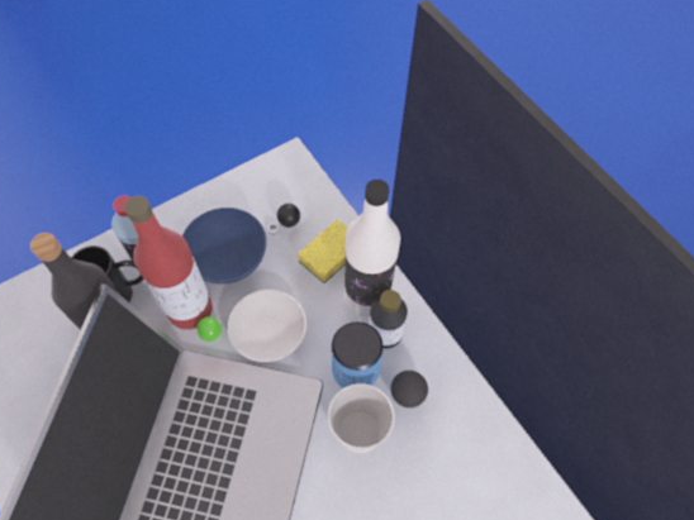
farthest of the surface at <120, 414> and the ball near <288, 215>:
the ball near <288, 215>
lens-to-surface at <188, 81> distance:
248.9 cm
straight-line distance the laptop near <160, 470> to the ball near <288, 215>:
45.5 cm
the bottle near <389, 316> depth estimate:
89.8 cm
